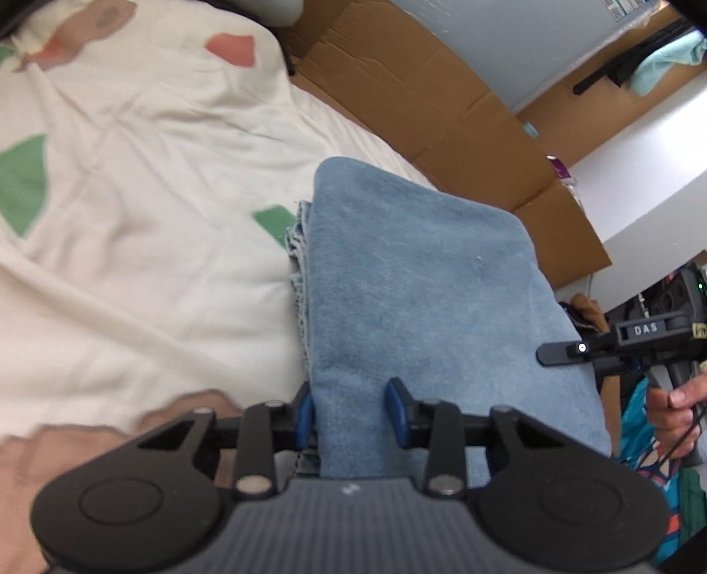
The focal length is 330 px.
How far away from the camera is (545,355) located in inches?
7.61

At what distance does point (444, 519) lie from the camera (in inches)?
1.88

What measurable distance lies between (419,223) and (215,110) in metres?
0.222

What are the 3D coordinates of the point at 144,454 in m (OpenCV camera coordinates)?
(-0.050, 0.035, 0.060)

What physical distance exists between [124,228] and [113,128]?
0.097 m

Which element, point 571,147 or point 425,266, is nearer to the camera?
point 425,266

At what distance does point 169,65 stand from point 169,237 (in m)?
0.211

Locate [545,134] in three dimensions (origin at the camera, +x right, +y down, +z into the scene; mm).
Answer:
(536, -486, 680)

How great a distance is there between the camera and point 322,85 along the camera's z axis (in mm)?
520

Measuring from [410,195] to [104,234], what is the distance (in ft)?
0.626

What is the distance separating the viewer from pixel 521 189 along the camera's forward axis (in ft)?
1.767

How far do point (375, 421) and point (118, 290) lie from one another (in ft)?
0.484

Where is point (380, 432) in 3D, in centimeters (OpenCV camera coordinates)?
(1.2, 5.1, 12.7)

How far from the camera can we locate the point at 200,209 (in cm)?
19.8

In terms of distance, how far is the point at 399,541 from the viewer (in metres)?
0.043

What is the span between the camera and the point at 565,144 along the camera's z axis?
26.71 inches

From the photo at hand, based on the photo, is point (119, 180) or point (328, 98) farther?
point (328, 98)

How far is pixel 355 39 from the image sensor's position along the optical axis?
1.444 ft

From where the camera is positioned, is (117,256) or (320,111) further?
(320,111)

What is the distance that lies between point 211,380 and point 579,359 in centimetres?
24.1

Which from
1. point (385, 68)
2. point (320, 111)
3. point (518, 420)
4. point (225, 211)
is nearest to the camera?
point (518, 420)

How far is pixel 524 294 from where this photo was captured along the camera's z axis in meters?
0.219

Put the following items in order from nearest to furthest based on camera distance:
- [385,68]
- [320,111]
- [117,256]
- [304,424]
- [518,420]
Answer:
[518,420], [304,424], [117,256], [320,111], [385,68]
